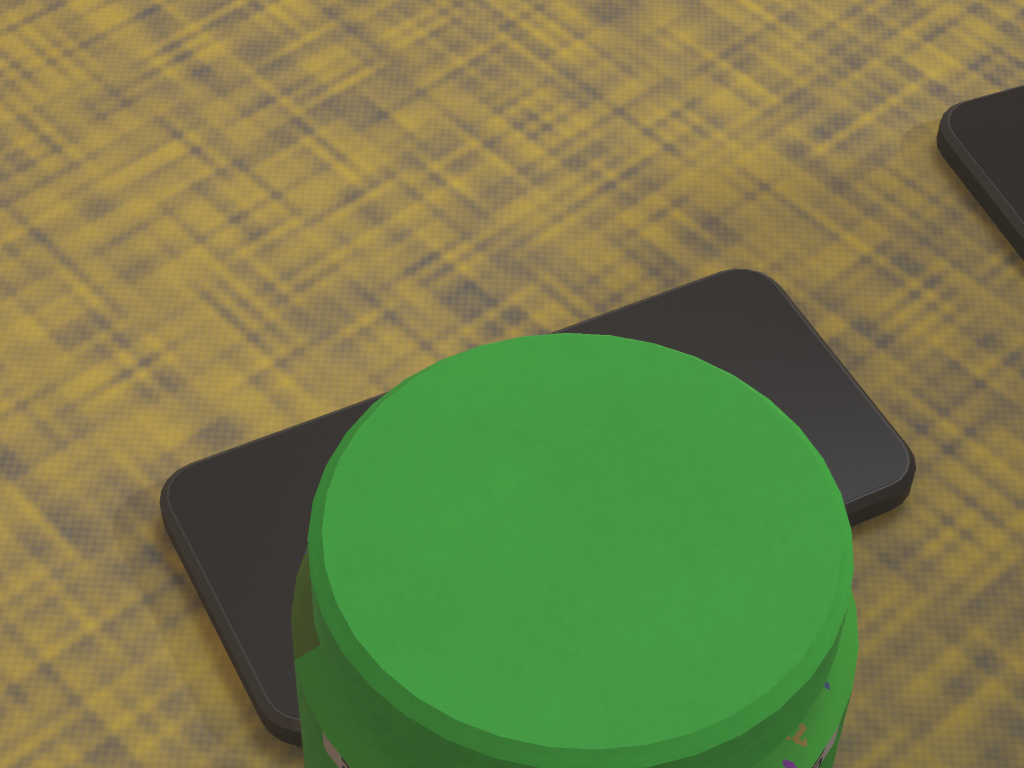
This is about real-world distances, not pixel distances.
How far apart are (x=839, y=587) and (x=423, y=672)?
0.057 meters

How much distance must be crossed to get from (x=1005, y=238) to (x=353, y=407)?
15.7 centimetres

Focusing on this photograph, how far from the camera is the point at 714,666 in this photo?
0.278 metres

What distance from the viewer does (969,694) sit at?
41.1 cm

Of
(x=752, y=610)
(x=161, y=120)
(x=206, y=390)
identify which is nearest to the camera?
(x=752, y=610)

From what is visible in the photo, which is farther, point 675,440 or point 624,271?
point 624,271

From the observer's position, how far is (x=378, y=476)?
0.976ft

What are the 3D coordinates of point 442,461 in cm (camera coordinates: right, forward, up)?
(-1.0, 30.0, -1.1)

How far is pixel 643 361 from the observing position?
0.313 metres

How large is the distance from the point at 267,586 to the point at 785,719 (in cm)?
15.6

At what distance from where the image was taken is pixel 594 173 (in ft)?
1.649

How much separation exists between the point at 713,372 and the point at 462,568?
0.164 feet

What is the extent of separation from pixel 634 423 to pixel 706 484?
14 millimetres

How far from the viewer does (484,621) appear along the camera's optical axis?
28.2 cm

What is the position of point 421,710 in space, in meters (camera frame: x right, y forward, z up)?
(-0.011, 0.274, -0.041)

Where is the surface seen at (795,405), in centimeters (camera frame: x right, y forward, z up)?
(5.8, 44.7, -0.4)

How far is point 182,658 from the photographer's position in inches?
16.24

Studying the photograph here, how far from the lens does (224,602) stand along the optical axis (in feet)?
1.349

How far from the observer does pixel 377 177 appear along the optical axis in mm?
500

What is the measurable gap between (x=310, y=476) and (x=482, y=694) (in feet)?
0.532

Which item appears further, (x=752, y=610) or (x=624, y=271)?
(x=624, y=271)

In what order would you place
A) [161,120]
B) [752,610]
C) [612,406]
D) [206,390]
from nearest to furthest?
[752,610] < [612,406] < [206,390] < [161,120]

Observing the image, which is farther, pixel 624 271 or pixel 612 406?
pixel 624 271
